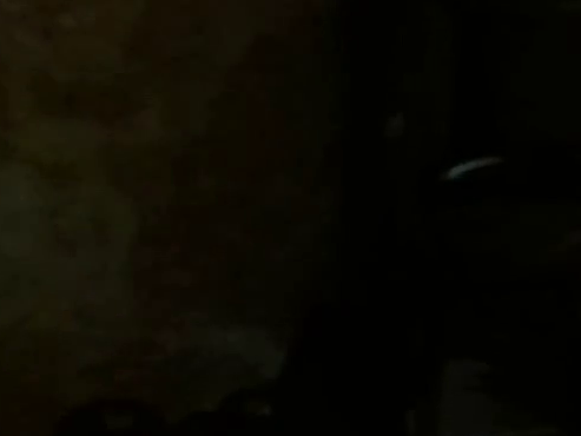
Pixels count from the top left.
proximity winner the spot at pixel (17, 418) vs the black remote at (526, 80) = black remote at (526, 80)
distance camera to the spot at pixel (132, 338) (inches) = 6.5
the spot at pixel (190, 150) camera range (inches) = 6.1
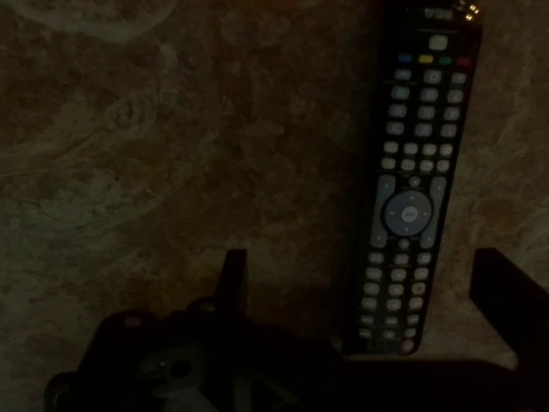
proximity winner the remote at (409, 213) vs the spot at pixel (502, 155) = remote at (409, 213)
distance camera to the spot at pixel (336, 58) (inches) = 8.6
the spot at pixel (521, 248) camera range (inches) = 10.6
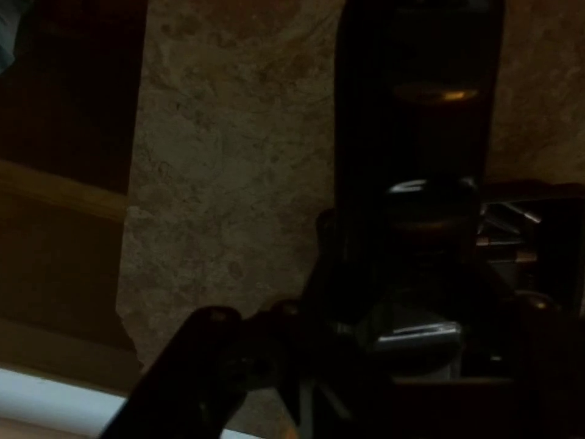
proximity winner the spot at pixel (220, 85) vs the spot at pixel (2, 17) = spot at pixel (220, 85)
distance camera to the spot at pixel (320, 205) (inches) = 13.3
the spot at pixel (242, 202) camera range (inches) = 13.6
